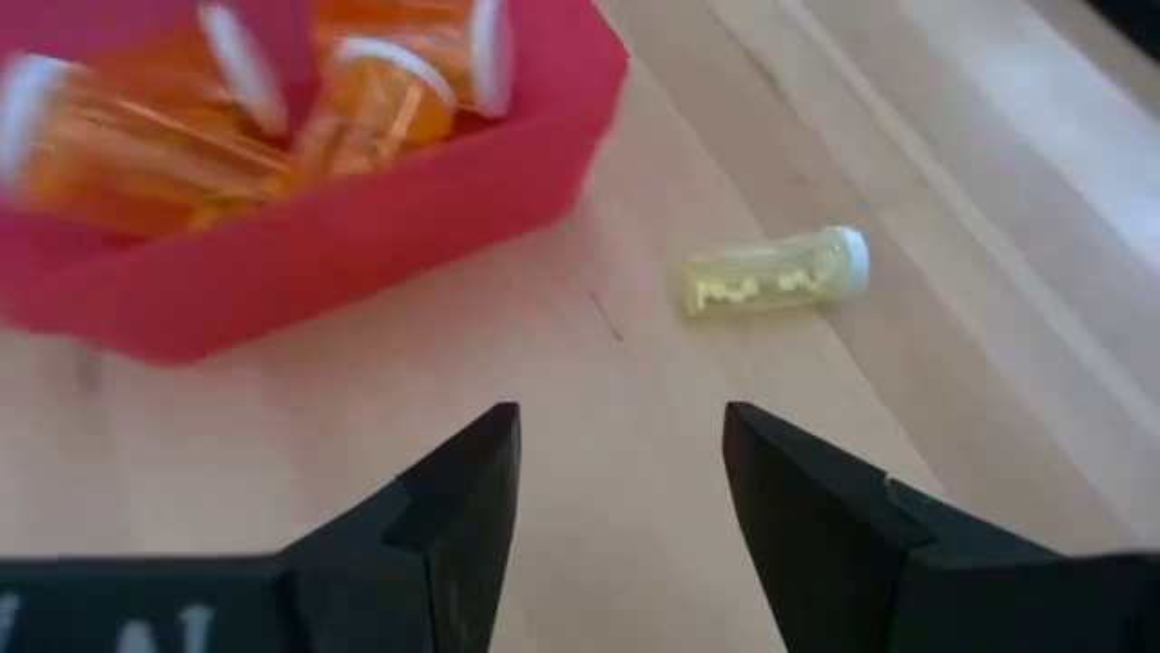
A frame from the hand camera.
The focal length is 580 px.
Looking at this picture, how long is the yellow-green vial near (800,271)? I'd say 6.6 centimeters.
